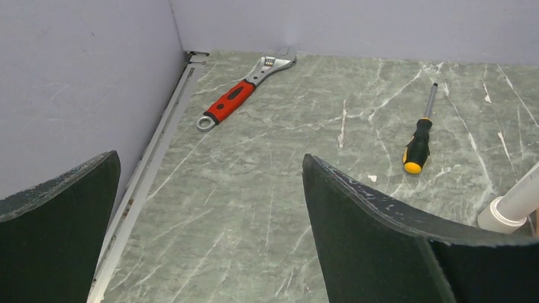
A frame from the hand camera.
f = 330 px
Q1. If the white pipe at (502, 217) and the yellow-and-black screwdriver at (417, 149) swapped places, on which side of the yellow-and-black screwdriver at (417, 149) would the white pipe at (502, 217) then be in the image, left or right? Answer in JSON.
A1. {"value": "left"}

Q2. To make the yellow-and-black screwdriver at (417, 149)'s bounding box enclose the white pipe at (502, 217) as well, do you extend it on the left or right side? Answer in JSON.
A2. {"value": "right"}

